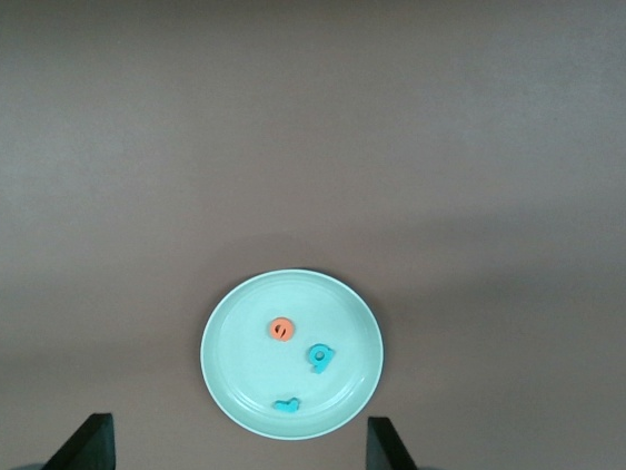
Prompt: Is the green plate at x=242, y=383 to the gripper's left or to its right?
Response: The answer is left.

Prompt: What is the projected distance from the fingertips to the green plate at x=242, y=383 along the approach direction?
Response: 322 mm from the fingertips.

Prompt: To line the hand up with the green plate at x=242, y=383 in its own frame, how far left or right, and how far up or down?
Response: Go 21 mm left and 110 mm down.

